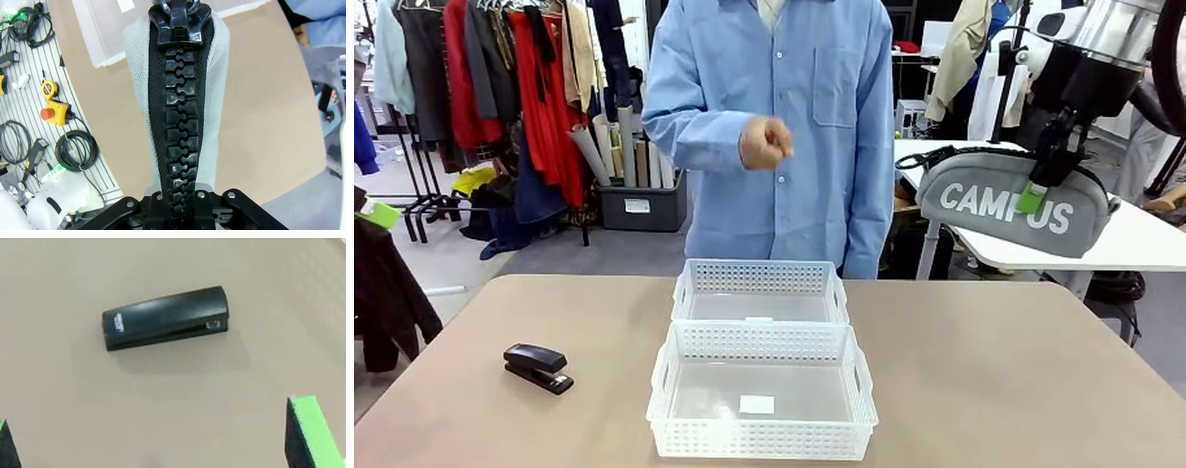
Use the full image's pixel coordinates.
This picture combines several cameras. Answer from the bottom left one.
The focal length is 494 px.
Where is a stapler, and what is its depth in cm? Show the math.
Position in the image: (165, 318)
Edges: (102, 329), (228, 307)
Apparent size = √((228 - 102)² + (329 - 307)²) = 128 px
Actual size ≈ 11.4 cm
Depth = focal length · actual size / apparent size = 494 · 11.4 / 128 = 44.0 cm
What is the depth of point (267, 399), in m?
0.45
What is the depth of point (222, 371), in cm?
45.9
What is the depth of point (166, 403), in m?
0.45
